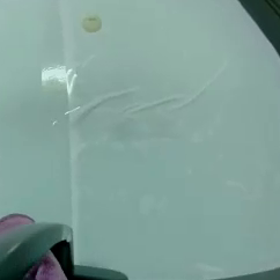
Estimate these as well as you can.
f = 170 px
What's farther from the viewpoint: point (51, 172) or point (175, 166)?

point (175, 166)

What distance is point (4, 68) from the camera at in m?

0.217

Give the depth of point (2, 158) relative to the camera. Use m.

0.164

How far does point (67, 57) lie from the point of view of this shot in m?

0.236

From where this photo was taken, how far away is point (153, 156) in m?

0.199

